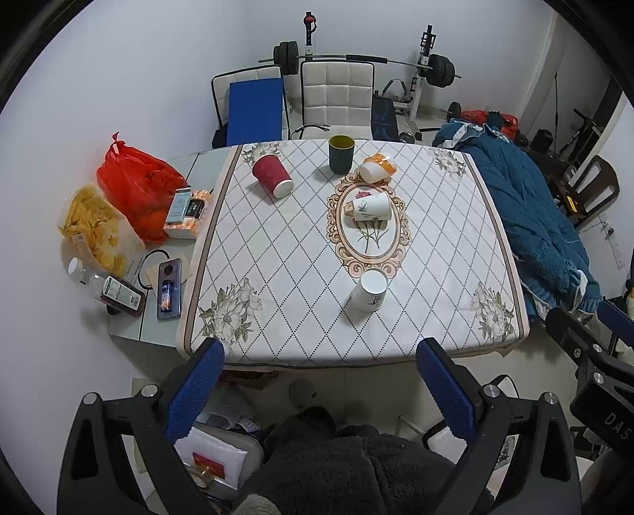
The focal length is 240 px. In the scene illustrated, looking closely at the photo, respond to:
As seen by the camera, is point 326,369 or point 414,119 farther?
point 414,119

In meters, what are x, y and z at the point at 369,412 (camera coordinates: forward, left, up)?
(1.031, -0.242, -0.698)

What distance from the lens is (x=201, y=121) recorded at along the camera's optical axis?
3.298 feet

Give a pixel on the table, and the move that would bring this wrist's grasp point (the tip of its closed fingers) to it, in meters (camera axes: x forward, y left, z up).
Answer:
(436, 238), offset (0.468, -0.310, 0.116)

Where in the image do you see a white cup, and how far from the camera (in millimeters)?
[369,290], 446 millimeters

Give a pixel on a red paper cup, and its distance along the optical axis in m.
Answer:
(272, 175), 0.612 m

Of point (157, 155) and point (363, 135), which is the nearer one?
point (157, 155)

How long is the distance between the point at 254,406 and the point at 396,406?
0.700m

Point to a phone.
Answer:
[169, 289]

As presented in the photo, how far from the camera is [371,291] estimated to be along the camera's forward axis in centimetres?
44.5

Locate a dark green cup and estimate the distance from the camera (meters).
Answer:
(341, 153), 0.616 meters

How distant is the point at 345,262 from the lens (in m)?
0.572

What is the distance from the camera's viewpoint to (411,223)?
0.619m

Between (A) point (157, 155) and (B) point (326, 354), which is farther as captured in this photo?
(A) point (157, 155)

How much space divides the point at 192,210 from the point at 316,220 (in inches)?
13.35

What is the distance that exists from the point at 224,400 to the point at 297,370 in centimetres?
69.5

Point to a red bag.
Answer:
(135, 182)

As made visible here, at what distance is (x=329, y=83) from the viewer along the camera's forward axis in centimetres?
108.1

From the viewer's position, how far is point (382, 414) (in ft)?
3.365

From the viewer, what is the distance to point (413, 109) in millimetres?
1928

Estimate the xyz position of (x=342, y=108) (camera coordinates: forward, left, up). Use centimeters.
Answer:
(121.6, -13.4, 94.5)

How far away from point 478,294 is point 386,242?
0.911 ft

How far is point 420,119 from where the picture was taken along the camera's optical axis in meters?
2.140
